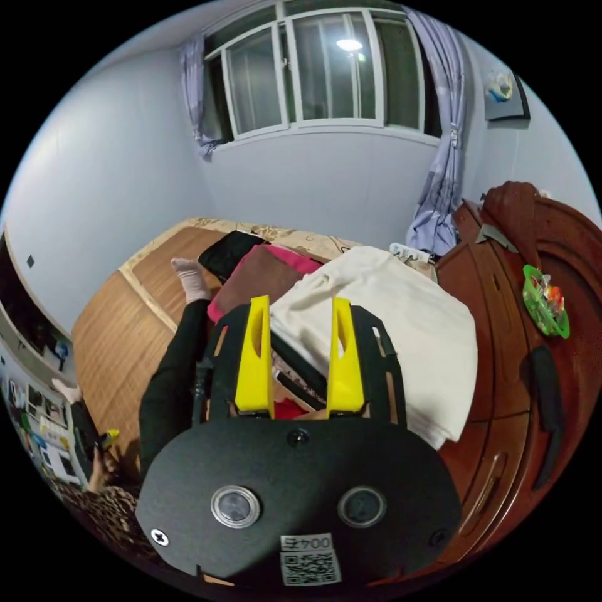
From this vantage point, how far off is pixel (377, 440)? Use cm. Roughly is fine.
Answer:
Approximately 4 cm.
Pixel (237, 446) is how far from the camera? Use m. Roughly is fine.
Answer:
0.04 m or so.
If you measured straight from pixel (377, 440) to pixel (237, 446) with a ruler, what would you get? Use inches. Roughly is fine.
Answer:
Estimated: 2 in.
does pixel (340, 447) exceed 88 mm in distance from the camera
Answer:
No.
